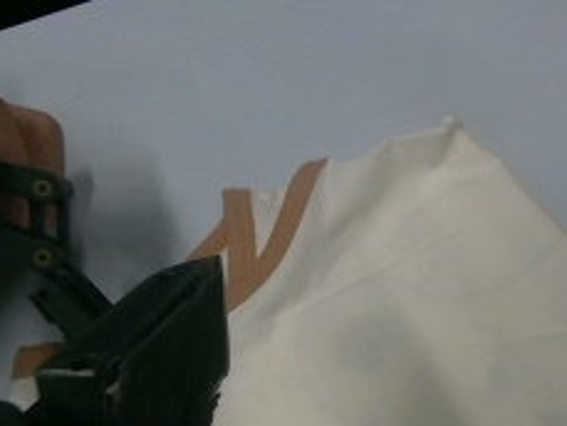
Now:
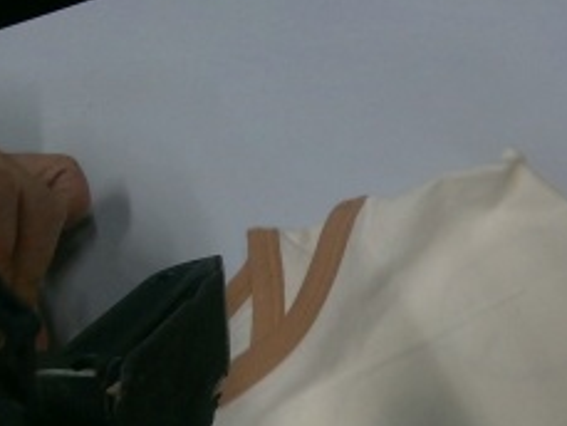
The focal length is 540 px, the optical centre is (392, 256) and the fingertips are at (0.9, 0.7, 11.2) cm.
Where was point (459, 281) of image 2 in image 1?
[406, 224]
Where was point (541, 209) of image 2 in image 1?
[475, 165]
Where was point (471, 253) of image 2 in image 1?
[417, 202]
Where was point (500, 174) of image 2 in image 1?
[441, 137]
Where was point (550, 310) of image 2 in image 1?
[482, 244]
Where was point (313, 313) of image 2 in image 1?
[281, 253]
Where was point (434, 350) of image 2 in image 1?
[384, 280]
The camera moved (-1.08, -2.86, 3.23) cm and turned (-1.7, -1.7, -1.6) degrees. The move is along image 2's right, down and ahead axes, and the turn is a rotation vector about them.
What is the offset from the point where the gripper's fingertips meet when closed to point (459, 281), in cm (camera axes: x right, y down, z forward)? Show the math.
In image 1: (406, 224)
Lens distortion: small
Without the rotation = (406, 224) rotated by (1.7, 1.7, 1.6) degrees = (423, 208)
Shift in y = 208 - 281 = -73 px
Pixels from centre = 208 - 256 = -48 px
Depth = (focal length * move down - pixels from centre * move ahead) / shift = (540 * (-2.86) - (-48) * 3.23) / (-73) = (-1544.4 - (-155.04)) / (-73) = -1389.36 / (-73) = 19.0 cm
Right of the camera = (x - centre x) * depth / focal length = (459 - 392) * 19.0 / 540 = 2.4 cm
Down from the camera = (y - centre y) * depth / focal length = (281 - 256) * 19.0 / 540 = 0.9 cm
From the fingertips = (right, down, depth) - fingertips = (2.4, 0.9, 19.0) - (0.9, 0.7, 11.2) = (1.5, 0.2, 7.8) cm
Between the fingers? no
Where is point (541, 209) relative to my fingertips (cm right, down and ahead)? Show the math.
In image 1: (475, 165)
Lens distortion: small
Without the rotation = (475, 165) rotated by (1.7, 1.7, 1.6) degrees = (495, 151)
Shift in y = 151 - 209 = -58 px
Pixels from centre = 151 - 256 = -105 px
Depth = (focal length * move down - pixels from centre * move ahead) / shift = (540 * (-2.86) - (-105) * 3.23) / (-58) = (-1544.4 - (-339.15)) / (-58) = -1205.25 / (-58) = 20.8 cm
Right of the camera = (x - centre x) * depth / focal length = (541 - 392) * 20.8 / 540 = 5.7 cm
Down from the camera = (y - centre y) * depth / focal length = (209 - 256) * 20.8 / 540 = -1.8 cm
From the fingertips = (right, down, depth) - fingertips = (5.7, -1.8, 20.8) - (0.9, 0.7, 11.2) = (4.8, -2.5, 9.6) cm
Between the fingers? no
